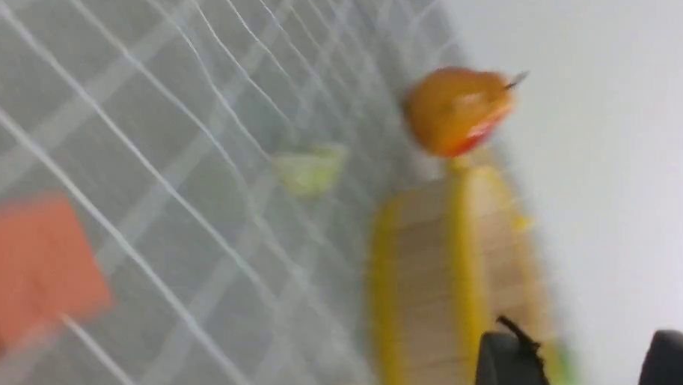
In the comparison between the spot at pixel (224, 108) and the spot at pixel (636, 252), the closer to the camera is the spot at pixel (224, 108).
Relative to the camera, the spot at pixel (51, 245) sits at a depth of 158 mm.
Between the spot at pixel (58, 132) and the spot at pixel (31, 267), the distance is 92 mm.
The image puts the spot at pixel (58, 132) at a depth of 230 mm.
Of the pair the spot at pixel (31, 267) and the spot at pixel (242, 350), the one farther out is the spot at pixel (242, 350).
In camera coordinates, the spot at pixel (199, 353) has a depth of 290 mm.
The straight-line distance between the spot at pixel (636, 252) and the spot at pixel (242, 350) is 623 mm.
